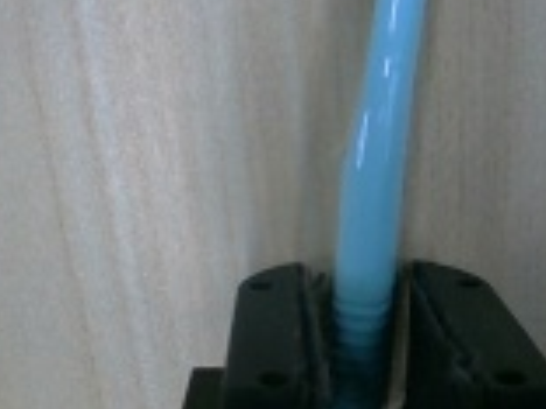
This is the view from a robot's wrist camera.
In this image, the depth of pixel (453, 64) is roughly 9.8 cm.
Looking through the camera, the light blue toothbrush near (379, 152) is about 9.9 cm away.
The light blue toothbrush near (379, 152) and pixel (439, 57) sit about 1.4 cm from each other.
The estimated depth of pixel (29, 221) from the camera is 10.8 cm.
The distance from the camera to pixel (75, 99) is 10.3 cm.
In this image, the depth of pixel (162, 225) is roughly 10.7 cm.
